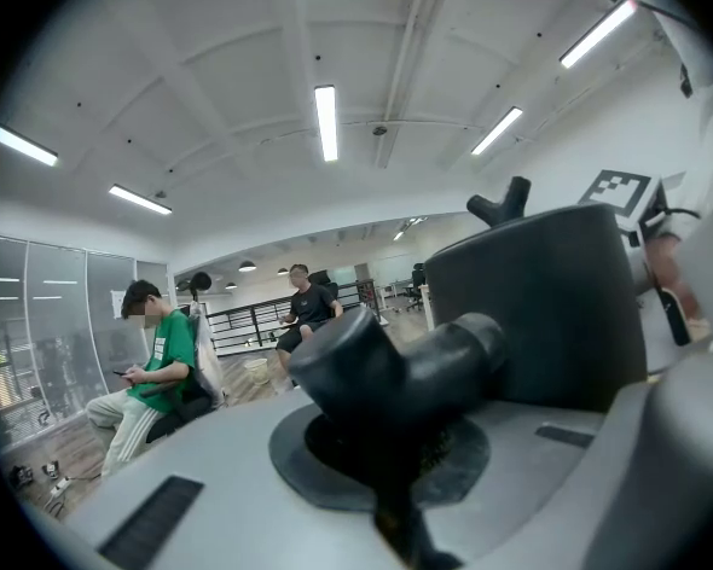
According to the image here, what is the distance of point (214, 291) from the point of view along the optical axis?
4.906m

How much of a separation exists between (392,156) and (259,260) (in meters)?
4.363

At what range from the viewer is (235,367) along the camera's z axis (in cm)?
266.6

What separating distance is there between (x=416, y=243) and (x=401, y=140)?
122.90 inches

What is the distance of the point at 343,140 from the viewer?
278.3 cm

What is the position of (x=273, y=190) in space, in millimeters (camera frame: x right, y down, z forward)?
(-1775, -1997, 3463)

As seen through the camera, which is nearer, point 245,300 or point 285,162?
point 285,162

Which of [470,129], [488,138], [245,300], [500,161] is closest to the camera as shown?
[488,138]

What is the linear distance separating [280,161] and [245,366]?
349.8cm

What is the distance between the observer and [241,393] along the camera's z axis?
5.638 feet

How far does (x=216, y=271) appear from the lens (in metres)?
4.842

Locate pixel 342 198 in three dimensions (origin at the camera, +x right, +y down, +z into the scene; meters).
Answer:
(-0.307, -1.809, 3.608)

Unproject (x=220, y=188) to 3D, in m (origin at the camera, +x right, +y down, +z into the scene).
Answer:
(-2.951, -2.041, 3.194)

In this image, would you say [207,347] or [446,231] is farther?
[446,231]

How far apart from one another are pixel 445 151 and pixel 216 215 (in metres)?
5.201

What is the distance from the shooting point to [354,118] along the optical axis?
2.355m

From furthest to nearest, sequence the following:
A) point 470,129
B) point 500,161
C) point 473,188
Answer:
point 473,188, point 500,161, point 470,129

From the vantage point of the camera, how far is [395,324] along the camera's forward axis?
356.6 cm

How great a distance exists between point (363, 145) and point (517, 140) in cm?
300.1

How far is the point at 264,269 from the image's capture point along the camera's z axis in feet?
16.363

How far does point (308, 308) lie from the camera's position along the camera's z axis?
1.799 meters

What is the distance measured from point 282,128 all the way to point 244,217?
1971 mm
